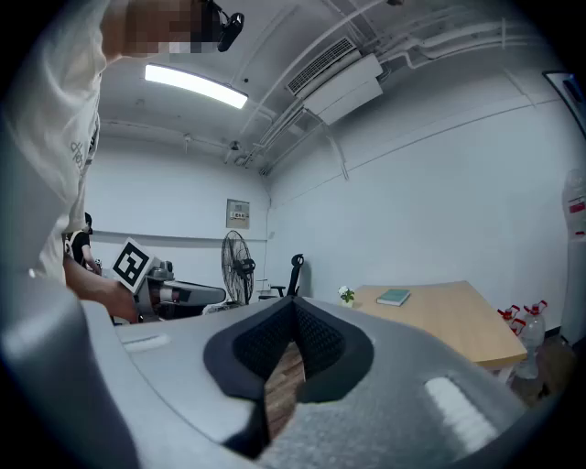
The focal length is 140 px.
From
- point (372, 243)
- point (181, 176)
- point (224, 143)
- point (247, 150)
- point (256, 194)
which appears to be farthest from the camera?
point (256, 194)

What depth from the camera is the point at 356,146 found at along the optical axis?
150.6cm

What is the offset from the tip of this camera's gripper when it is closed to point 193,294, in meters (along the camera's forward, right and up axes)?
(0.045, -0.125, -0.029)

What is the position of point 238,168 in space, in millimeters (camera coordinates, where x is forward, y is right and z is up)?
(2545, -1107, 1290)

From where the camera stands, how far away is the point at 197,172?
79.69 inches

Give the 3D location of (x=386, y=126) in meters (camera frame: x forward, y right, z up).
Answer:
(1.194, 1.077, 1.217)

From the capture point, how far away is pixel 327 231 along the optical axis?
1783 mm

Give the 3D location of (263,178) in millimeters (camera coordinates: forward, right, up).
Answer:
(2887, -663, 1182)

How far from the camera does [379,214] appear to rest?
4.263ft

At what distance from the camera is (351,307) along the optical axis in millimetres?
811

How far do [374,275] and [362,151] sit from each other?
1441mm

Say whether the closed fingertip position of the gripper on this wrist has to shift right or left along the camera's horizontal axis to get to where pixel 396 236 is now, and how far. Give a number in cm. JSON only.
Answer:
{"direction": "right", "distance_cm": 99.6}

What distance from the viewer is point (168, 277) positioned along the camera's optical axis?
0.621ft

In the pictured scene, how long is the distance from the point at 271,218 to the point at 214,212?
1.08 meters

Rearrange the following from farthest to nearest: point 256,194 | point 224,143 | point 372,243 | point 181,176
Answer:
point 256,194
point 224,143
point 181,176
point 372,243

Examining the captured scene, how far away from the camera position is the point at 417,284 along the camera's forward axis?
96.3cm

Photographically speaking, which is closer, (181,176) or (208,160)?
(181,176)

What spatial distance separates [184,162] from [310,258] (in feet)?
8.69

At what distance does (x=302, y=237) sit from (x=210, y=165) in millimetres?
2122

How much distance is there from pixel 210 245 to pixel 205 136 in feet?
6.20

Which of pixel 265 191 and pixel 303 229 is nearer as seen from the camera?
pixel 303 229

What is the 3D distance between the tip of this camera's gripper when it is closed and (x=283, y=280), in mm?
2448

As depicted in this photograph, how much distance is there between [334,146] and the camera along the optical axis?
165.7cm

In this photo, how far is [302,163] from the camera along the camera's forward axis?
219.1 cm

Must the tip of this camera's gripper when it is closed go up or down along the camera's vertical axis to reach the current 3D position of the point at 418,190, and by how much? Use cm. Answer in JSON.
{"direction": "up", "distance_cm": 44.6}

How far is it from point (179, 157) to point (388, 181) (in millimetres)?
3106
